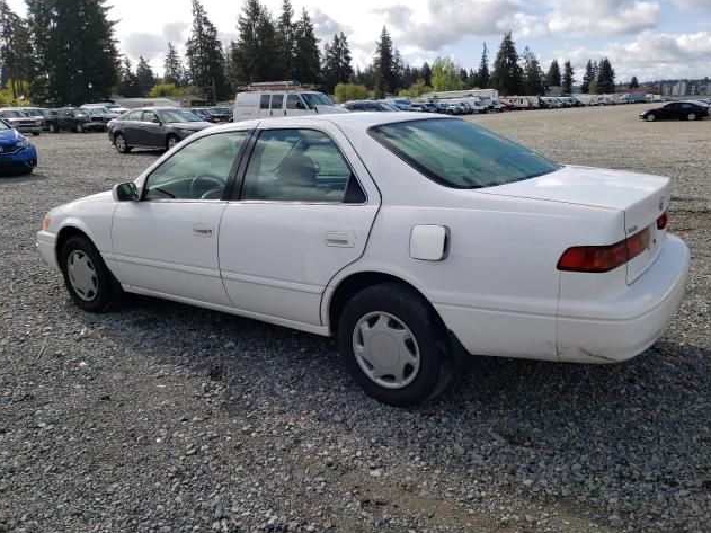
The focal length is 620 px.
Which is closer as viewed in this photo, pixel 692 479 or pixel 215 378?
pixel 692 479

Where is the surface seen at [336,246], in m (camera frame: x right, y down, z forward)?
(-0.11, -0.11, 3.45)

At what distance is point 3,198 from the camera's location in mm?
11680

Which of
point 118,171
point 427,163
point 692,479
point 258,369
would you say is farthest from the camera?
point 118,171

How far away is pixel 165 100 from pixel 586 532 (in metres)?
69.5

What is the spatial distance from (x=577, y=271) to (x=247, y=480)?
182 cm

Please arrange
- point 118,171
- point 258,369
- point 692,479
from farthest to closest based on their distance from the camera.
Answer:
point 118,171 → point 258,369 → point 692,479

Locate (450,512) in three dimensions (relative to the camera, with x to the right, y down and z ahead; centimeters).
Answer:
(41, 106, 268)

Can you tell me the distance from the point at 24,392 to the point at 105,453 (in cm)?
107

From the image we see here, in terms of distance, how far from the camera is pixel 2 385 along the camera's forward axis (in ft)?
13.2

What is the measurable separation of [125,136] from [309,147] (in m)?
18.7

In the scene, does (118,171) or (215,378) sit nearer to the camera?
(215,378)

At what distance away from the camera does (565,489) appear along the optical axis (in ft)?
9.14

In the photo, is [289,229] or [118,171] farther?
[118,171]

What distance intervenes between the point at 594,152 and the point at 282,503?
16515 mm

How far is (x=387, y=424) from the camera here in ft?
11.0

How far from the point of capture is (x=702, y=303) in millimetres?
4823

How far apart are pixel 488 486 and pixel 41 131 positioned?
129 ft

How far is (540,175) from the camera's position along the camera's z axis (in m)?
3.69

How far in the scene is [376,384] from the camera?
3.51 meters

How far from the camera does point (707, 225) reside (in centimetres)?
755

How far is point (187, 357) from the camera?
4308mm

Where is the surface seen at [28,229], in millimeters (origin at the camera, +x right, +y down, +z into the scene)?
(-4700, -535, 8909)
